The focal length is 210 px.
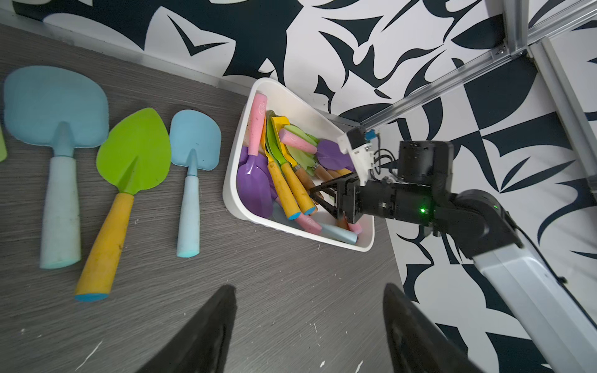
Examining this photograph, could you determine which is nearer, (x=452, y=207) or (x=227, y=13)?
(x=452, y=207)

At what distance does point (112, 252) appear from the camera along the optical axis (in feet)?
0.70

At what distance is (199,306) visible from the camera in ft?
0.91

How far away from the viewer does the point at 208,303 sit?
0.259 feet

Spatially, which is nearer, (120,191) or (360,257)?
(120,191)

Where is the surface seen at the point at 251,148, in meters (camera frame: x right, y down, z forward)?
(-0.086, -0.048, 0.341)

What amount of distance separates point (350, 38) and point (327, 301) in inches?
19.64

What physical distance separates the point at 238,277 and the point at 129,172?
0.20m

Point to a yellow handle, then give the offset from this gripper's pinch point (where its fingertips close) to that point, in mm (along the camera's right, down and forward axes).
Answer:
(107, 252), offset (-199, 18, 115)

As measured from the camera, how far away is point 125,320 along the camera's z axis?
228 millimetres

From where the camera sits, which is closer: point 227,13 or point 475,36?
point 227,13

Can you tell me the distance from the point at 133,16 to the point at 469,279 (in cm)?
89.7

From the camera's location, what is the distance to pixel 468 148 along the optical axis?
0.58 metres

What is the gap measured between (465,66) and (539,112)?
19.7 cm

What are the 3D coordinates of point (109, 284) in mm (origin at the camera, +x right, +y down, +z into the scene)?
(-191, 96, 204)

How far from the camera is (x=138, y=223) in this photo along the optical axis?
0.26 metres

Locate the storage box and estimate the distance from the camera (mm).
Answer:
[233, 180], 277 mm

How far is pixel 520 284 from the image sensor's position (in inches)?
9.40

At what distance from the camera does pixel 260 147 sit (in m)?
0.36
